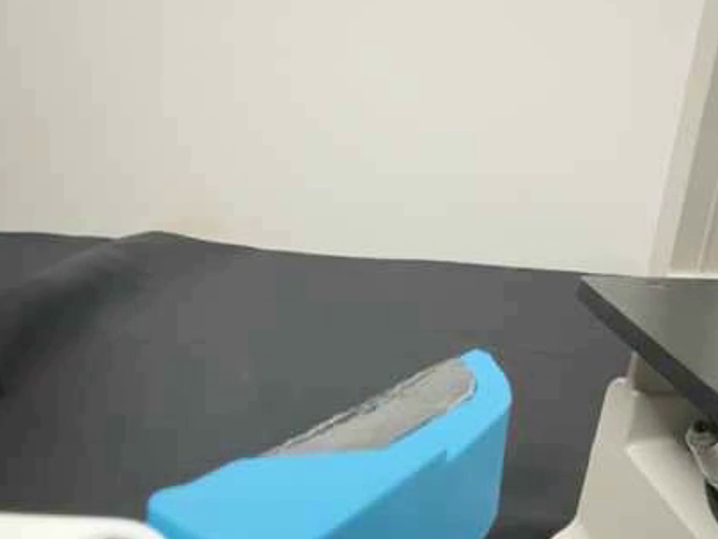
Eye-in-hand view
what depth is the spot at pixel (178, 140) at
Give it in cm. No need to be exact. About 101 cm.
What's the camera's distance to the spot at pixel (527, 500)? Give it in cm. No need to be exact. About 51 cm.
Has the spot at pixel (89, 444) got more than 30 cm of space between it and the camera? Yep.
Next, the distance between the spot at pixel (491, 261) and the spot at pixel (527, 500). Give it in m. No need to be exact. About 0.54 m.
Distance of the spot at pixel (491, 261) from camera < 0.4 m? Nope.
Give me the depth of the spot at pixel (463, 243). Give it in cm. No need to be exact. About 102 cm.
